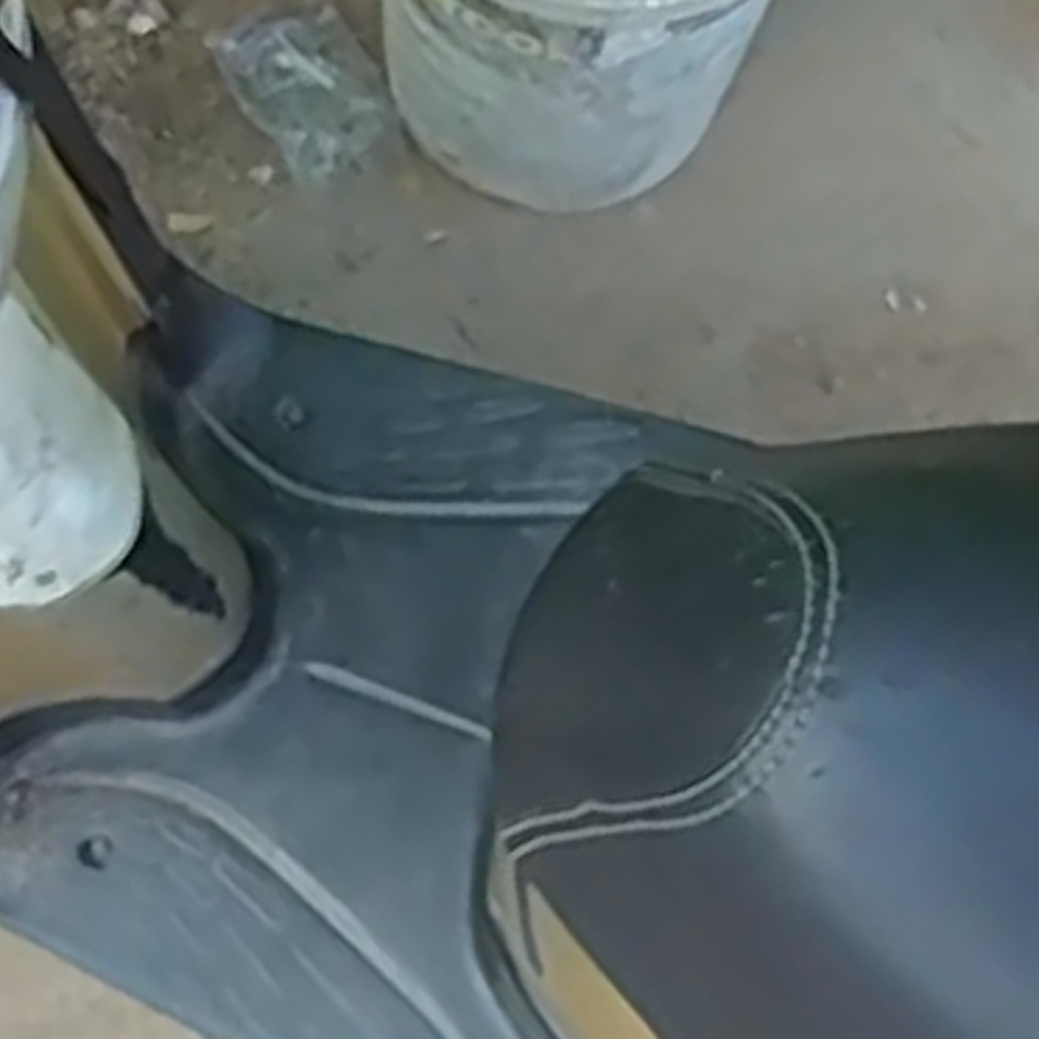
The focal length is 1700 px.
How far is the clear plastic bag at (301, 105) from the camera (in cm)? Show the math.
Edge pixels: (271, 13), (351, 172)
Physical span ≈ 14.0 cm
Span in the image = √((351 - 271)² + (172 - 13)²) = 178 px
Depth = focal length · physical span / span in the image = 1700 · 14.0 / 178 = 133.7 cm
